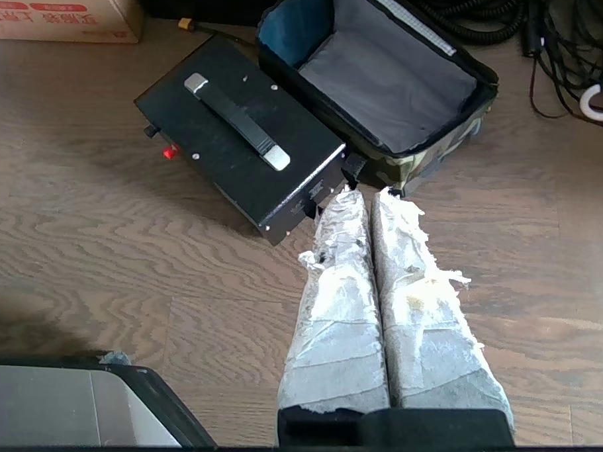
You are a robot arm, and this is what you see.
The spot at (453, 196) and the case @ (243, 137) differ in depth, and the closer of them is the case @ (243, 137).
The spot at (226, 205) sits 732 millimetres from the camera.
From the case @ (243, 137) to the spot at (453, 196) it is 358 millimetres.
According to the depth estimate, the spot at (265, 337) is 670 millimetres from the camera.
